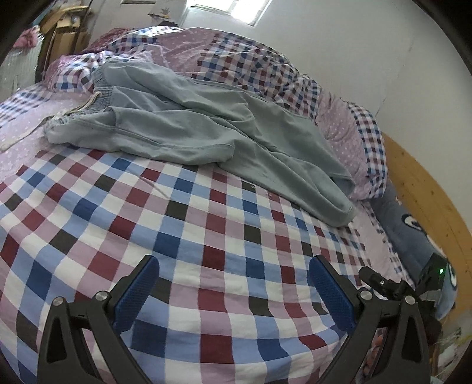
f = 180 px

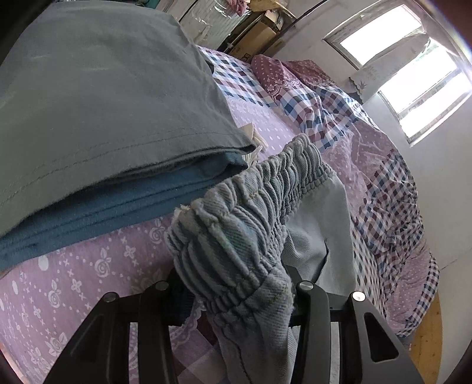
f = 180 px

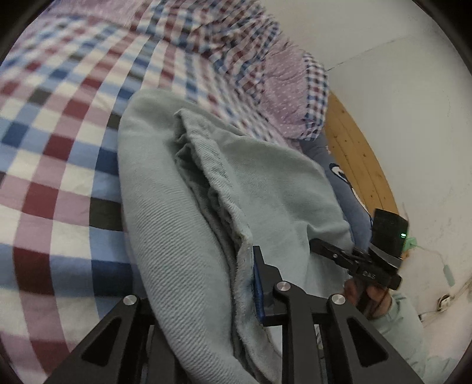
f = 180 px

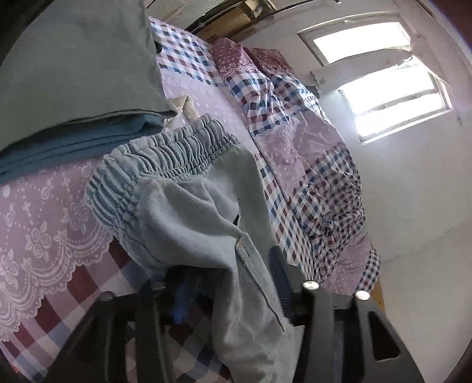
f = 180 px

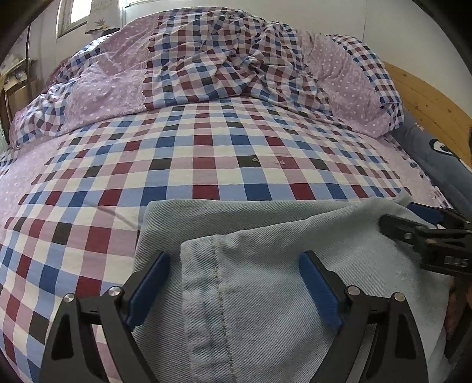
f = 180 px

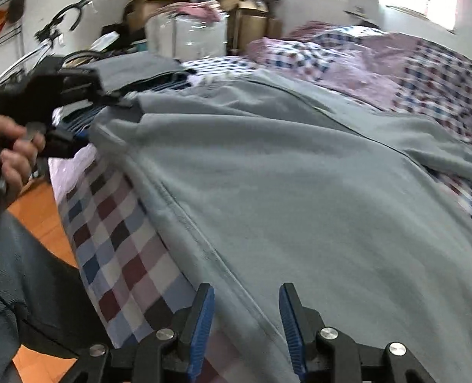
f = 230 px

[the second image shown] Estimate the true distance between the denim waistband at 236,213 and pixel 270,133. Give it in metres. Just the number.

0.317

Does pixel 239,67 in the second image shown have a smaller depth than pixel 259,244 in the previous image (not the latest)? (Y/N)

N

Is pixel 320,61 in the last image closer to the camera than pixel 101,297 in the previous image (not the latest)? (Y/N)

N

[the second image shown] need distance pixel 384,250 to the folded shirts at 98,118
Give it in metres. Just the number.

0.877

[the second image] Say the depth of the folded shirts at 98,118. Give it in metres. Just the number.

0.068

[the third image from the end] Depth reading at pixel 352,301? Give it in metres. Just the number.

0.062

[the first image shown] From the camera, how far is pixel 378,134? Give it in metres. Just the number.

0.597

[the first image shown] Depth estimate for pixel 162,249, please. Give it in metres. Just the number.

0.184

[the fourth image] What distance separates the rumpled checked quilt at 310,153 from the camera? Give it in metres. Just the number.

0.696

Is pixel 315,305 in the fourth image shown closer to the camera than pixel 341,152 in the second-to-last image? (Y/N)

Y

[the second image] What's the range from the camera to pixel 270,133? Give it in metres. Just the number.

0.346

